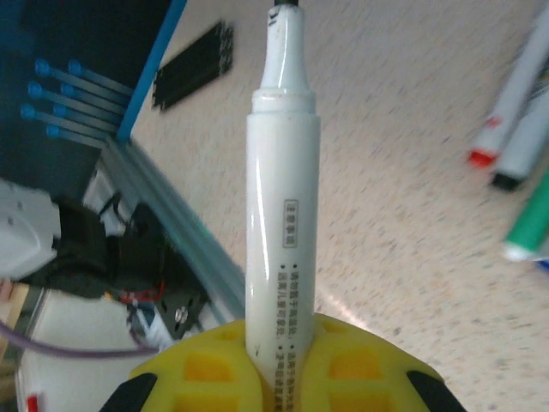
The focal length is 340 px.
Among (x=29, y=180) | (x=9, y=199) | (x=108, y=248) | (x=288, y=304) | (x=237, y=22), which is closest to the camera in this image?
(x=288, y=304)

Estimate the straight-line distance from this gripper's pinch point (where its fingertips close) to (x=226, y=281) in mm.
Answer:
256

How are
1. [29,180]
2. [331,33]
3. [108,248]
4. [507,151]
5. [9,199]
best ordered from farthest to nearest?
[29,180], [108,248], [331,33], [9,199], [507,151]

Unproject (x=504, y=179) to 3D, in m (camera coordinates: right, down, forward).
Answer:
(0.129, -0.017, 0.187)

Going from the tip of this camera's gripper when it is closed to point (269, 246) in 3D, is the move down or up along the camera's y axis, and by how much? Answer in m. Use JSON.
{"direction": "up", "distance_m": 0.028}

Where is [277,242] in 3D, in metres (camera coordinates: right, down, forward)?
(0.000, 0.006, 0.063)

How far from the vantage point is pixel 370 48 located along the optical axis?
275mm

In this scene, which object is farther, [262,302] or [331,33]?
[331,33]

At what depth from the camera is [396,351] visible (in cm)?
7.0

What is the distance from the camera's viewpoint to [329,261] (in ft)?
0.879

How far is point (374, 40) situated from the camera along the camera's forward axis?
27.3cm

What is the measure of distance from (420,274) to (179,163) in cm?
32.8

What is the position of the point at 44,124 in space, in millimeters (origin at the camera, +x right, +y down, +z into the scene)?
(-382, -141, 547)

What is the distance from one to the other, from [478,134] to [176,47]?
1.461ft

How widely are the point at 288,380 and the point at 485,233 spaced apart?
0.616 ft

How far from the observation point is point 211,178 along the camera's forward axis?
38.8 centimetres

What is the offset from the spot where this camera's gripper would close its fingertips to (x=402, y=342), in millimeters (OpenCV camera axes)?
(83, 54, 128)

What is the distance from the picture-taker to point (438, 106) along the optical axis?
23.0cm

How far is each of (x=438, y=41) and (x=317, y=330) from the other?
0.241m

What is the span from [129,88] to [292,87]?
626 millimetres

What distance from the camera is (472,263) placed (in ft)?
0.663

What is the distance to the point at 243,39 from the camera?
0.391 meters

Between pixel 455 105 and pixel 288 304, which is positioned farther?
pixel 455 105

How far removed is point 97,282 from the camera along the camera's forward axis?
32.9 centimetres

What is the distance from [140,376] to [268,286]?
28 mm

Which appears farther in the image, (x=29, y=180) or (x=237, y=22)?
(x=29, y=180)

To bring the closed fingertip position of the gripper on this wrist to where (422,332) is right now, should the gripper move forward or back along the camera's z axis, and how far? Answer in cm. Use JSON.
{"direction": "forward", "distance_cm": 12.1}
